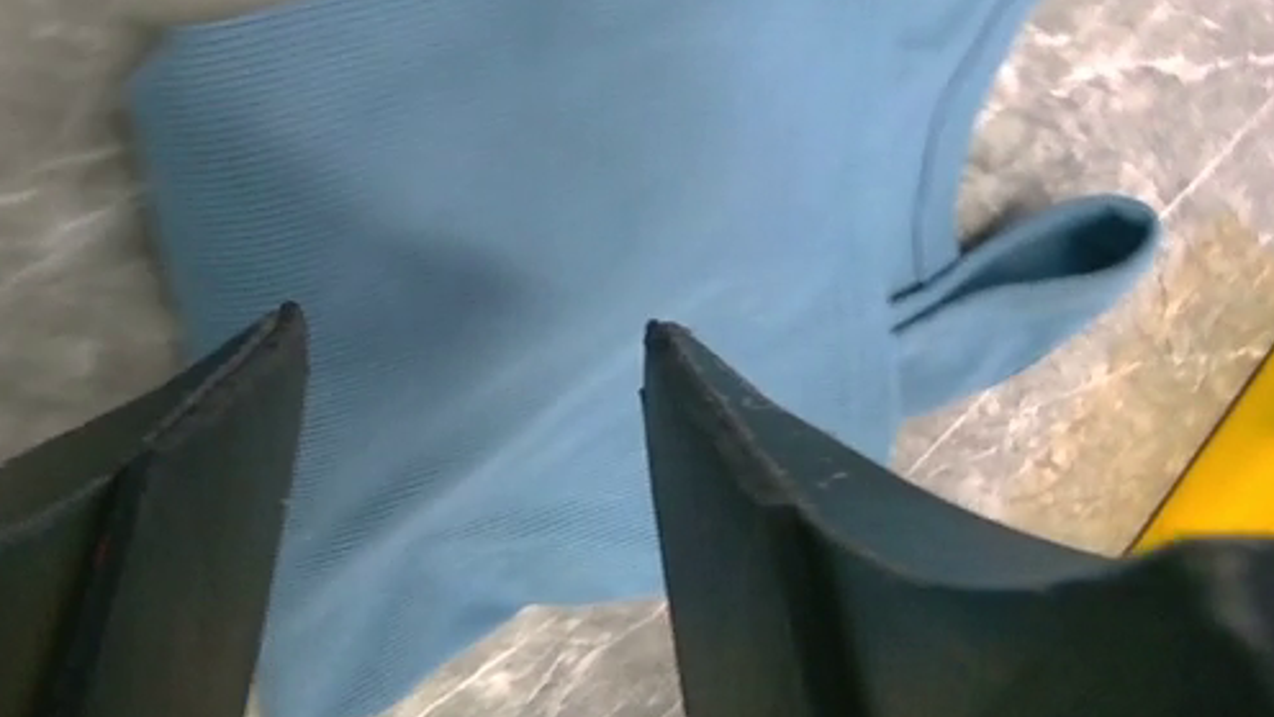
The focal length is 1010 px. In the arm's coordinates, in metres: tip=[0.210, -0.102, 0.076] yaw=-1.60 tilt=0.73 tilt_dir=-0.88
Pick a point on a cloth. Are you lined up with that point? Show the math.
Cloth: pixel (679, 96)
Going straight down, the gripper lands at: (342, 226)
Gap right in the picture ≈ 0.072 m
Gap up in the picture ≈ 0.015 m
Picture right, in the arm's axes = (cos(yaw), sin(yaw)) = (cos(-1.60), sin(-1.60)) = (-0.029, -1.000)
Picture up, in the arm's axes = (-sin(yaw), cos(yaw)) = (1.000, -0.029)
Move = gap right * picture right + gap up * picture up = 0.072 * (-0.029, -1.000) + 0.015 * (1.000, -0.029) = (0.013, -0.072) m
Goal = tip + move = (0.210, -0.102) + (0.013, -0.072) = (0.223, -0.174) m
Length of the move = sqrt(0.013^2 + (-0.072)^2) = 0.073 m
Lined up (within 0.02 m)? 0.073 >= 0.02, so no
